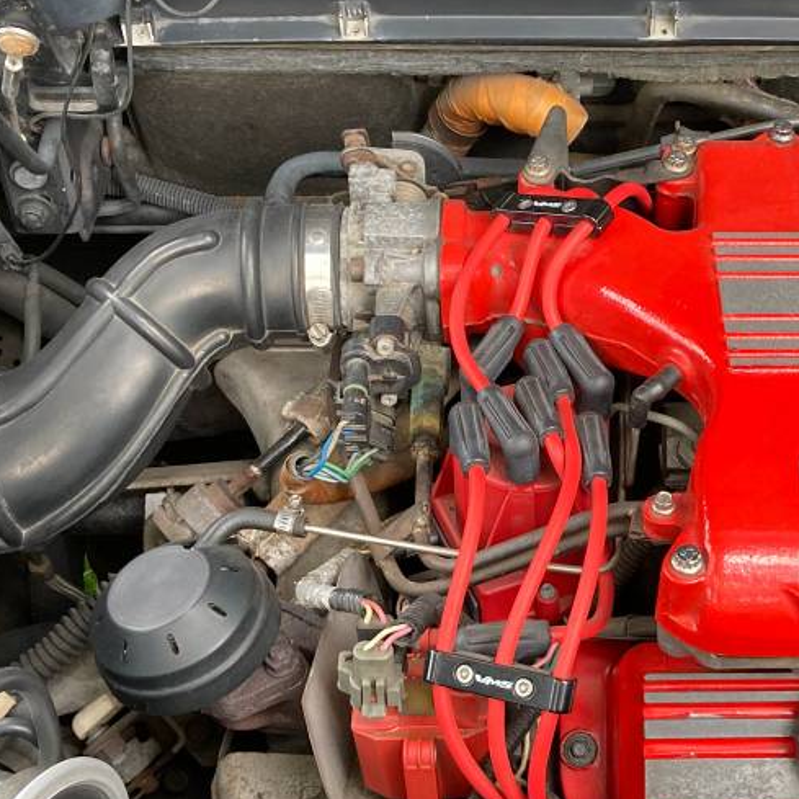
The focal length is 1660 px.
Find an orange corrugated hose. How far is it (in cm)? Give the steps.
Location: (499, 107)
Opposite edges: (428, 113), (580, 103)
Size in the image = √((580 - 428)² + (113 - 103)²) = 152 px
True size ≈ 10.9 cm
Depth = focal length × true size / size in the image = 1660 × 10.9 / 152 = 119.0 cm
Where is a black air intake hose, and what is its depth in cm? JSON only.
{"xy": [62, 402], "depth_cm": 104.1}
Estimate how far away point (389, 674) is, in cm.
97.0
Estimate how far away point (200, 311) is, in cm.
106.4
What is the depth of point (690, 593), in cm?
91.9
